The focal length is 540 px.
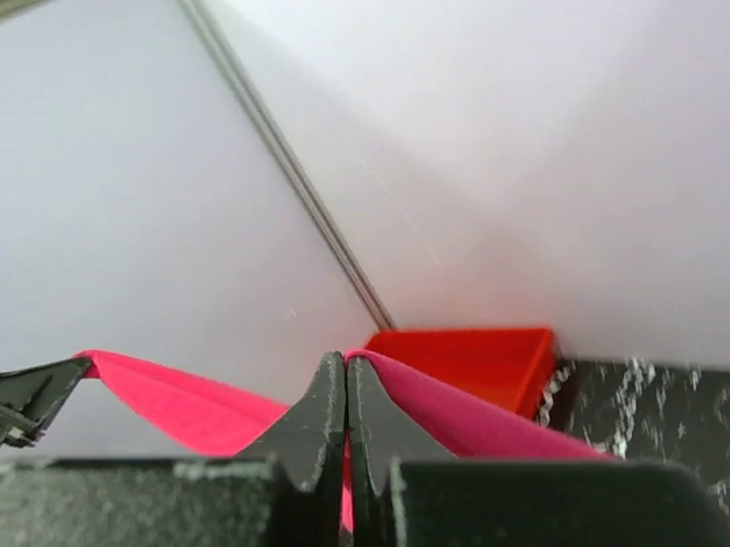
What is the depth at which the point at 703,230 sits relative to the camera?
0.70 m

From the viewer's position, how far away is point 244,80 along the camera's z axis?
3.314 ft

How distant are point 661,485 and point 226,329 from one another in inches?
39.43

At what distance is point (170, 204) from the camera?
93.0 cm

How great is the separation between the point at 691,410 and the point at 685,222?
0.933 feet

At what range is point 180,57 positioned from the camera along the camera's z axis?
951 mm

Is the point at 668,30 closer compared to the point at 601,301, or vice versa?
the point at 668,30

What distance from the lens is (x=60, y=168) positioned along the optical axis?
81.5cm

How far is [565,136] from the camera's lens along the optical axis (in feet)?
2.39

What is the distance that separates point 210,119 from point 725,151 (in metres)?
0.80

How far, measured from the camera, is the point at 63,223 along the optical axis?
812 mm

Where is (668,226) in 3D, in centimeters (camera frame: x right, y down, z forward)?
(40.9, -6.3, 72.7)

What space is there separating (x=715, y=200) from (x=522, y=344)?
42.8 centimetres

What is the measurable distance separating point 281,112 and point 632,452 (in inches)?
32.46

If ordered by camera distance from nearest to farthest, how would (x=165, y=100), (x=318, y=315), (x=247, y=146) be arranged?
(x=165, y=100) < (x=247, y=146) < (x=318, y=315)

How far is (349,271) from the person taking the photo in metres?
1.18

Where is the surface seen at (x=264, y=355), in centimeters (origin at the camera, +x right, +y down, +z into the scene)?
(-19.8, 16.3, 104.4)

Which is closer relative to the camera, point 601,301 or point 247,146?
point 601,301

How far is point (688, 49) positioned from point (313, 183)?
0.68m

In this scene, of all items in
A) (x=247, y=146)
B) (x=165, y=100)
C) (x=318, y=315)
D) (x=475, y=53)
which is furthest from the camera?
(x=318, y=315)

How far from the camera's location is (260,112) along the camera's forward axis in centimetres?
103.2

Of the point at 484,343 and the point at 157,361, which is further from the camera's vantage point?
the point at 484,343

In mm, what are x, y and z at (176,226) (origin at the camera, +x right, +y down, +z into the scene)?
(-333, -82, 936)
